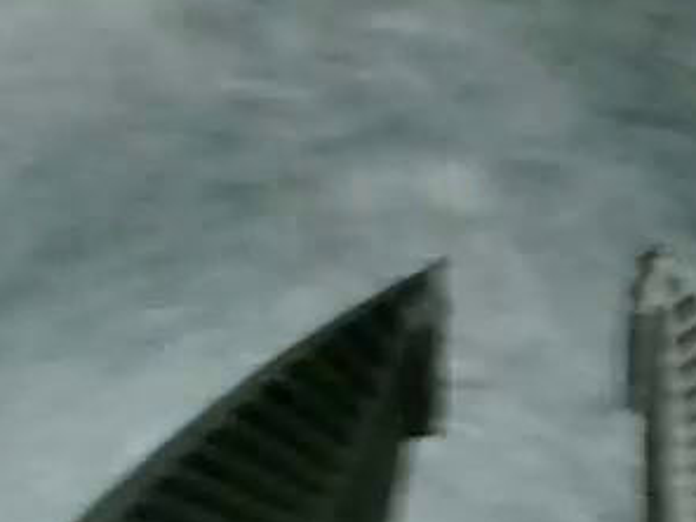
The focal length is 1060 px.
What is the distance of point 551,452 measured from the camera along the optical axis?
0.630ft

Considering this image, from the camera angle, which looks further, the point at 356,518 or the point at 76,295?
the point at 76,295

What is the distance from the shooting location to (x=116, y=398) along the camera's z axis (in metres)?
0.210

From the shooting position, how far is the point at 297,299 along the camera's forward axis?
20.2cm

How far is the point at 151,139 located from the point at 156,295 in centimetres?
3.0

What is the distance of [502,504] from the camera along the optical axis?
0.194 m

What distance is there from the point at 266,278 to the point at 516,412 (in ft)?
0.172

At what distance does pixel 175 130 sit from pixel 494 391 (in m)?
0.078

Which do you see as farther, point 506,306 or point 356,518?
point 506,306

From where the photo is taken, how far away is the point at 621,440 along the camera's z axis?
7.42 inches

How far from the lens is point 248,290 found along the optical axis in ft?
0.671

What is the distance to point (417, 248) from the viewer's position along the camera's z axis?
7.76 inches

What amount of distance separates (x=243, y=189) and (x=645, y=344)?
10.6 cm

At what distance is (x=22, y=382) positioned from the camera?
0.215 metres

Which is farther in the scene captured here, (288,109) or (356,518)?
(288,109)

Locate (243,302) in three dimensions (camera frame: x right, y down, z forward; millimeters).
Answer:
(-19, 7, 205)

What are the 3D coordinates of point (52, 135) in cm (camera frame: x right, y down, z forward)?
(-5.7, -2.5, 21.4)

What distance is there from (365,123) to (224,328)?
4.6 centimetres

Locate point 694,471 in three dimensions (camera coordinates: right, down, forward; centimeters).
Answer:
(3.1, 1.9, 9.4)

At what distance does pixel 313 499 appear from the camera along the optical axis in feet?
0.327

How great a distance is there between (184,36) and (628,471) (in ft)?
0.381
